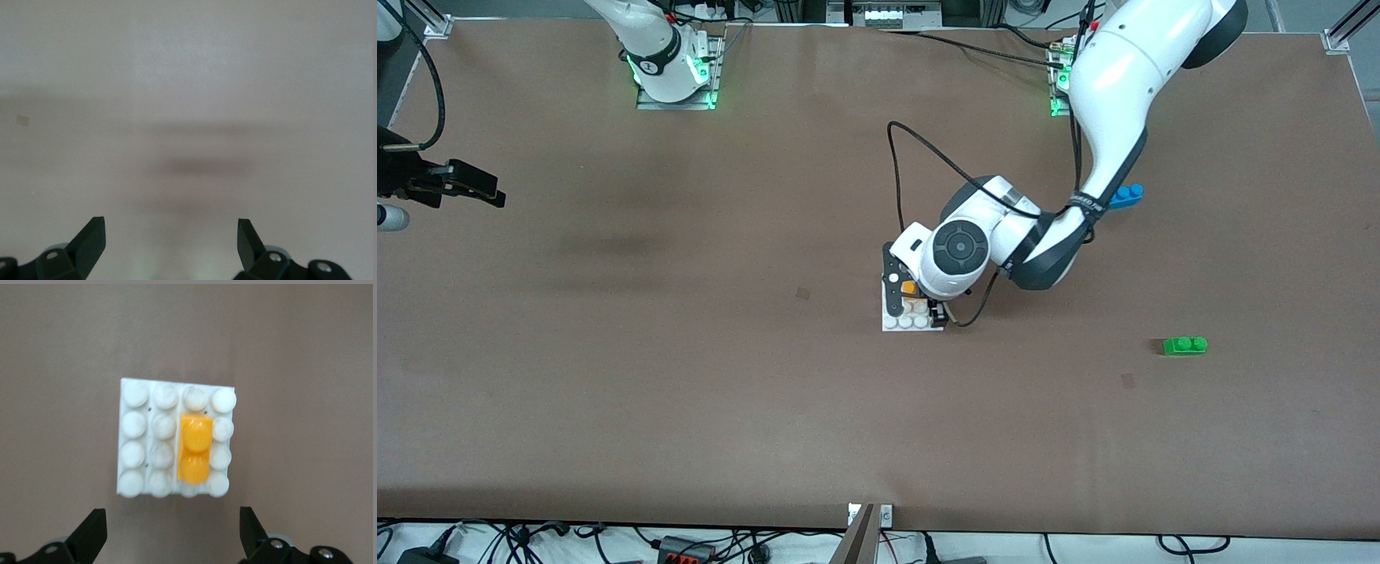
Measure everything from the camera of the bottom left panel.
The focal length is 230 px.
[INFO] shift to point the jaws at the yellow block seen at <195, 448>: 2 centimeters to the right, 4 centimeters up
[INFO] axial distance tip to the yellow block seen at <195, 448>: 5 centimeters
